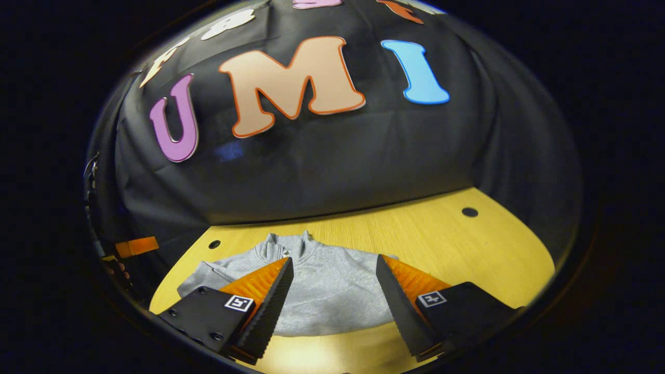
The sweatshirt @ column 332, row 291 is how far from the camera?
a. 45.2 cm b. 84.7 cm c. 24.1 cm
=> c
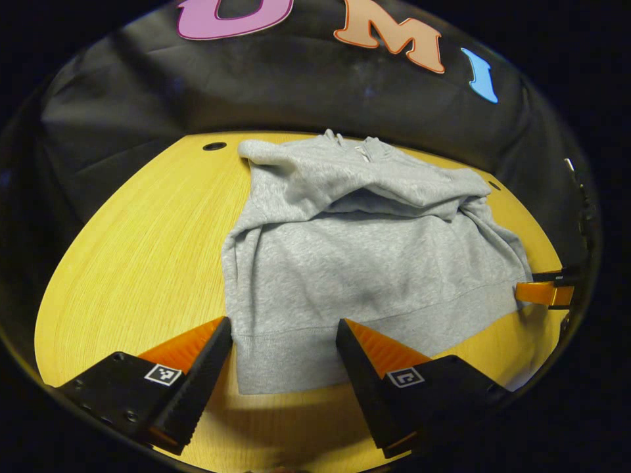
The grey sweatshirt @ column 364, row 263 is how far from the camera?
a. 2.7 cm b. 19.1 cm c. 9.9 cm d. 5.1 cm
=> b
